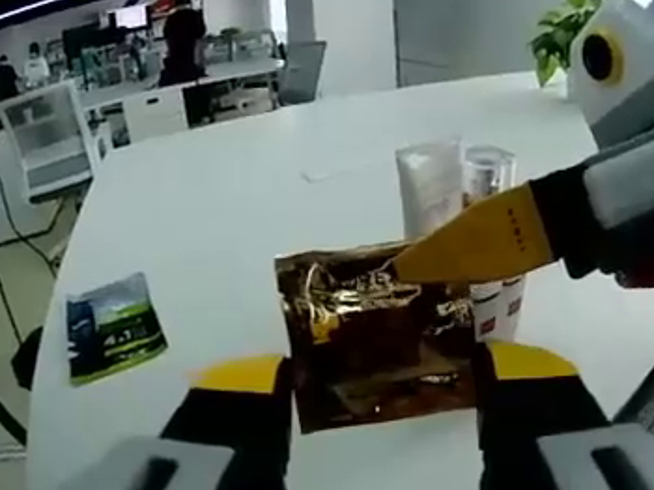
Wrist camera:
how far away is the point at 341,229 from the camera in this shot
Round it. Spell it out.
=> Fifty-four centimetres
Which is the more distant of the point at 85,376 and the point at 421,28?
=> The point at 421,28
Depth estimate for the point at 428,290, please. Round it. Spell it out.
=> Twelve centimetres
